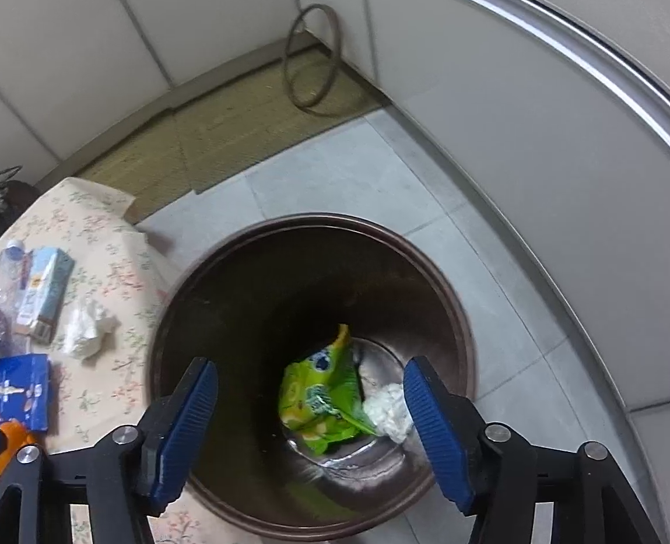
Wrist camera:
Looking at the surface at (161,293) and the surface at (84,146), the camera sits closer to the surface at (161,293).
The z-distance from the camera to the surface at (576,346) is 47.3 cm.
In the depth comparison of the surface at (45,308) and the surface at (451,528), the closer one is the surface at (45,308).
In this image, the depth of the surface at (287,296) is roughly 38.7 cm.
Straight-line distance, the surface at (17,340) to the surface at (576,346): 79.2 cm.
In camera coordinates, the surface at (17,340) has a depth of 30.4 cm.
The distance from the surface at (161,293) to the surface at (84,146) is 77.5 cm.
